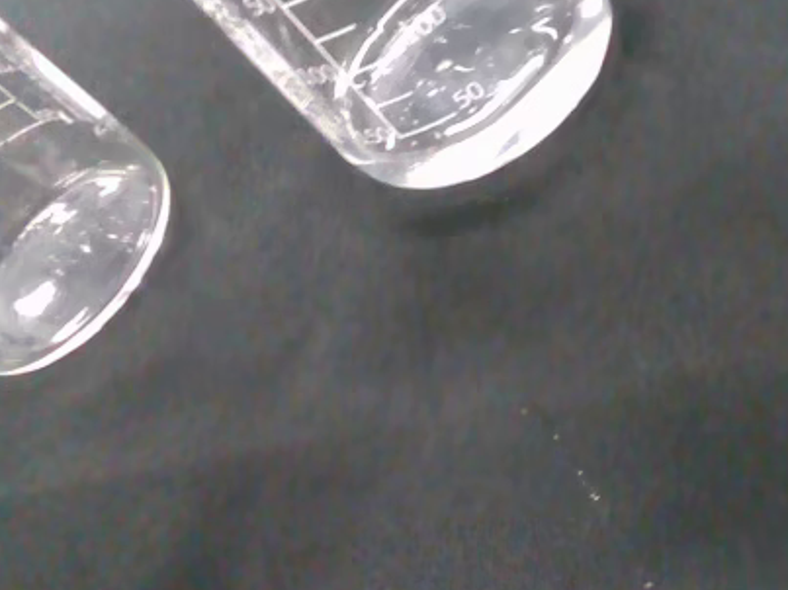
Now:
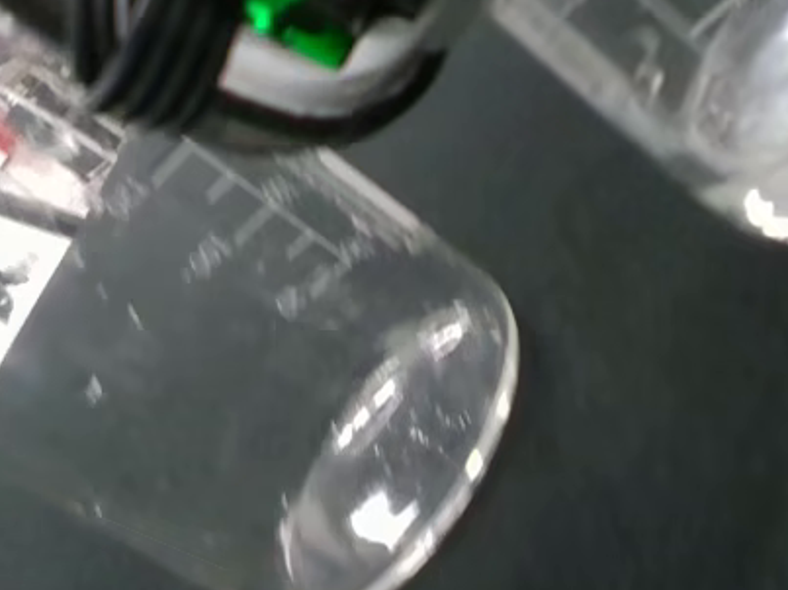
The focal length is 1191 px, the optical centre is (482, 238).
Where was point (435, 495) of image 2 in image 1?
[98, 296]
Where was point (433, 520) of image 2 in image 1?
[96, 313]
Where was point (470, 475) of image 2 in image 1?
[127, 287]
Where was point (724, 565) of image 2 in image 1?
[279, 359]
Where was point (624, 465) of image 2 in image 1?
[231, 297]
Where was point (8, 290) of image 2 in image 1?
out of view
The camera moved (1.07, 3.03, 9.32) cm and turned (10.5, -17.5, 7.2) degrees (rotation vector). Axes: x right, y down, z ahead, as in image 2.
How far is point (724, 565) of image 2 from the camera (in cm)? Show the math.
In image 1: (279, 359)
Lens distortion: small
With the camera's turn undone = (279, 359) rotated by (-10.5, 17.5, -7.2) degrees = (677, 589)
Shift in x = 677 - 724 = -47 px
Pixels from centre = 677 - 482 = 195 px
Depth = (focal length * move right - pixels from centre * move ahead) / shift = (1191 * 1.07 - 195 * 9.32) / (-47) = (1274.37 - 1817.4) / (-47) = -543.03 / (-47) = 11.6 cm
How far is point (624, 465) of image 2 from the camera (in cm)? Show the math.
In image 1: (231, 297)
Lens distortion: small
With the camera's turn undone = (231, 297) rotated by (-10.5, 17.5, -7.2) degrees = (621, 527)
Shift in y = 527 - 465 = 62 px
Pixels from centre = 527 - 238 = 289 px
Depth = (focal length * move down - pixels from centre * move ahead) / shift = (1191 * 3.03 - 289 * 9.32) / 62 = (3608.73 - 2693.48) / 62 = 915.25 / 62 = 14.8 cm
